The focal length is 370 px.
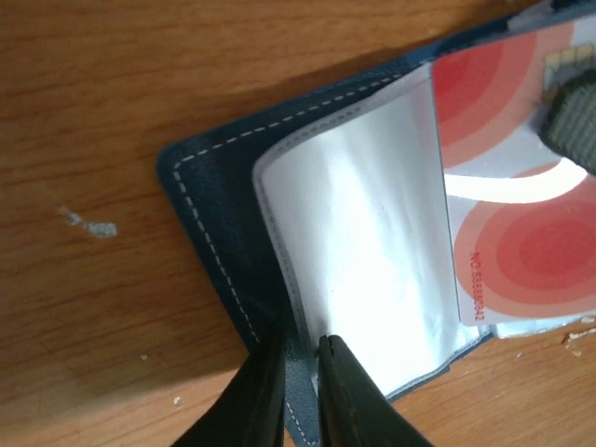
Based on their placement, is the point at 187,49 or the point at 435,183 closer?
the point at 187,49

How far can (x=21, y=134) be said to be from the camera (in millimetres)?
62

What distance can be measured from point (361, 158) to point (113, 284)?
0.06m

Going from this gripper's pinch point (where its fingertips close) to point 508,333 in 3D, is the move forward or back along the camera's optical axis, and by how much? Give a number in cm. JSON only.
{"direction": "forward", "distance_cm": 2.9}

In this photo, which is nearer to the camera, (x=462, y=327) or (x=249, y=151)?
(x=249, y=151)

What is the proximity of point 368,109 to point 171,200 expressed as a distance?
47 millimetres

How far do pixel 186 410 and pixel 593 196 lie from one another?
12.3 cm

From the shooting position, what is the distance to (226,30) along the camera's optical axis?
2.66 inches

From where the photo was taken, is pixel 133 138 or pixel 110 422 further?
pixel 110 422

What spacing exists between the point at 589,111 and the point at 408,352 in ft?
0.26

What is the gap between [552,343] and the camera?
0.16 meters

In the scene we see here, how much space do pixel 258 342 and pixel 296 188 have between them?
0.04m

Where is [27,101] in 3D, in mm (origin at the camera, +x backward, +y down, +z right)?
(-61, -21, -45)

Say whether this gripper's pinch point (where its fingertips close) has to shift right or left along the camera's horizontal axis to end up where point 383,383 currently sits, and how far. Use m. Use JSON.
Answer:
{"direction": "right", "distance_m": 0.027}

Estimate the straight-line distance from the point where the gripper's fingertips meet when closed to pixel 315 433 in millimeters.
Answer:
40

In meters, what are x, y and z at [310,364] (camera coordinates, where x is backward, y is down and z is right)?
(-0.103, 0.039, 0.004)

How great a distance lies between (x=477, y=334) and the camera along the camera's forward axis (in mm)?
126

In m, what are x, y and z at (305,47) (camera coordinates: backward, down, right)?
(-0.074, -0.036, 0.002)

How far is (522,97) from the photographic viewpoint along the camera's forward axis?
0.08 meters

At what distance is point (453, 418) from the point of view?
0.487ft

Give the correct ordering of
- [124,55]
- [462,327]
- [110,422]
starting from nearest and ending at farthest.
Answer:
[124,55], [110,422], [462,327]

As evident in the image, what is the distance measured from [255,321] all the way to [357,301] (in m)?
0.03

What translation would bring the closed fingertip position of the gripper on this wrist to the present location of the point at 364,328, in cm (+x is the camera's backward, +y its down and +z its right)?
(-0.9, -0.5, 1.9)

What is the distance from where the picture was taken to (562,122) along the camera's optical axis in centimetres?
8.1

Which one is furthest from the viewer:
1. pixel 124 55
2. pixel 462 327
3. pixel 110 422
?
pixel 462 327

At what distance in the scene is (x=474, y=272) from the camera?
4.26 inches

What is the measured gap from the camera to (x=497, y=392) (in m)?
0.15
